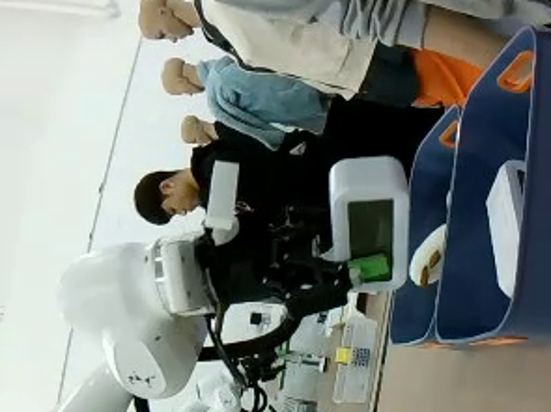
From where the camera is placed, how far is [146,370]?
0.65 m

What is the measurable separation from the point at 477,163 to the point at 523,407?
26.5cm

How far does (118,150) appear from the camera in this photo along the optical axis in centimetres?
515.8

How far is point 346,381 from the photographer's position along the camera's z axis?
2.53 meters

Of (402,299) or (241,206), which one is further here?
(402,299)

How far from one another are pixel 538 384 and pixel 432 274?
0.829 feet

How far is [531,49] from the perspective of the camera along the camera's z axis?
0.60 meters

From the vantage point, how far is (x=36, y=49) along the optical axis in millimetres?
4962

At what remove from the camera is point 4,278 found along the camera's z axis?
15.253ft

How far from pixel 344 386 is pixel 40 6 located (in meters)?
3.98

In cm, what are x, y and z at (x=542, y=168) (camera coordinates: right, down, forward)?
(21.0, -3.3, 50.8)

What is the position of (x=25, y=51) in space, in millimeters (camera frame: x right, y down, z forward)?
(-1926, -1232, 4927)

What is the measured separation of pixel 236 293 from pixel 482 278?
25.8 cm

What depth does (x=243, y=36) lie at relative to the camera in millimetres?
2195

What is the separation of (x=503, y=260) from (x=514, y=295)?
0.08 m

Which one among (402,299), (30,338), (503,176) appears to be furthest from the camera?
(30,338)

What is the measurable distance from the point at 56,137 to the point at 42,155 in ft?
0.60

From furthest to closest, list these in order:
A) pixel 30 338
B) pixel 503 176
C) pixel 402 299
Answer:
pixel 30 338
pixel 402 299
pixel 503 176

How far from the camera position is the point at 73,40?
16.777 ft

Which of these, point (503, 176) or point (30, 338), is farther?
point (30, 338)

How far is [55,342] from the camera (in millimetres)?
4740

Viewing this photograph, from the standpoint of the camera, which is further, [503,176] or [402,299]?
[402,299]

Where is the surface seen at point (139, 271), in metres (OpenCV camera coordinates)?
(-0.132, 0.062, 0.646)
